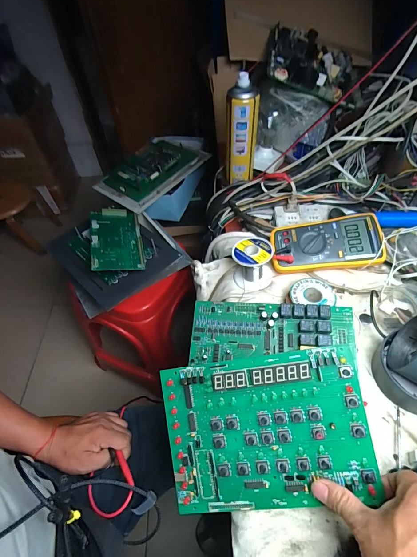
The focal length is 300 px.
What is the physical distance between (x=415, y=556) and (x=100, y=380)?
3.515ft

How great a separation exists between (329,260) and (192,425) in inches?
13.10

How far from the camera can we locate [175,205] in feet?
2.903

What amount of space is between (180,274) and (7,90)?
1.057 metres

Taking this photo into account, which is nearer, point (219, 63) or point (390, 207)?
point (390, 207)

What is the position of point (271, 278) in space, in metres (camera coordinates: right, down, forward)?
(0.108, 0.001, 0.523)

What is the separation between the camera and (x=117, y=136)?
1.695 meters

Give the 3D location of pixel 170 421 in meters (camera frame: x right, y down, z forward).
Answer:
(-0.045, 0.169, 0.353)

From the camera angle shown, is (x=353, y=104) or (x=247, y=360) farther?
(x=353, y=104)

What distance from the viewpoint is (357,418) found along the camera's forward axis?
311mm

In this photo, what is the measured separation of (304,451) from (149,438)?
29.6 centimetres

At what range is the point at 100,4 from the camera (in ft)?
2.802

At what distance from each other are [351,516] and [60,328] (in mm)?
1236

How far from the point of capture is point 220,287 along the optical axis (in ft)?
1.780

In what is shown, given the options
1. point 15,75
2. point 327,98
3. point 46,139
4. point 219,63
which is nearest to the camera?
point 327,98

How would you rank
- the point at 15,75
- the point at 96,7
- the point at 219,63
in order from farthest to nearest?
the point at 15,75 → the point at 96,7 → the point at 219,63

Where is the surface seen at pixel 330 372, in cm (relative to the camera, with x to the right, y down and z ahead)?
(13.1, 10.1, 32.4)

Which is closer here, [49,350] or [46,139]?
[49,350]

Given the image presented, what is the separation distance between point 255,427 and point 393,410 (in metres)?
0.191

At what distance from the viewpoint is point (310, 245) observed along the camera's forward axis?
0.511 metres

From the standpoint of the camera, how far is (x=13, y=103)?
1.201 m

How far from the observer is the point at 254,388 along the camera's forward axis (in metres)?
0.339

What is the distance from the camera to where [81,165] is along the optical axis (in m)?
1.835
